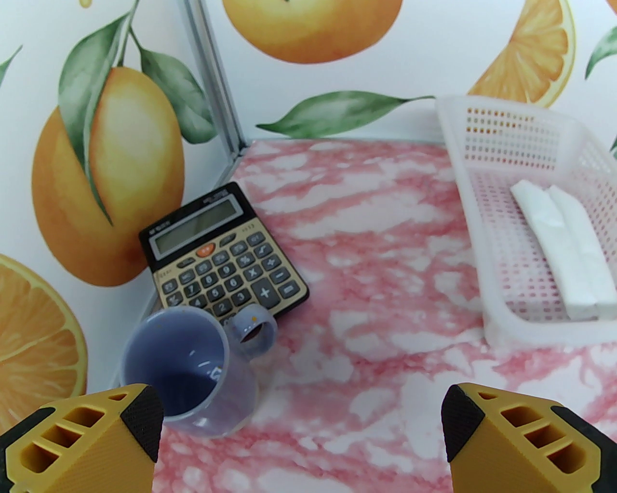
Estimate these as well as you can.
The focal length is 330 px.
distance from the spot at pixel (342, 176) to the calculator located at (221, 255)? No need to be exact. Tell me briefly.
Just about 205 millimeters.
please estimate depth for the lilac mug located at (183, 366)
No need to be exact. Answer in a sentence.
That's 257 millimeters.
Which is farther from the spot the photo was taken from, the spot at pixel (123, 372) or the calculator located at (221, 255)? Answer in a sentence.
I'd go with the calculator located at (221, 255).
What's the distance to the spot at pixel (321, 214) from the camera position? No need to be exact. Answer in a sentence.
It's about 405 millimeters away.
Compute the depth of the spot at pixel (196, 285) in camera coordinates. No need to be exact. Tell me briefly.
332 millimeters.
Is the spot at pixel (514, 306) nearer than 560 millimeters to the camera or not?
yes
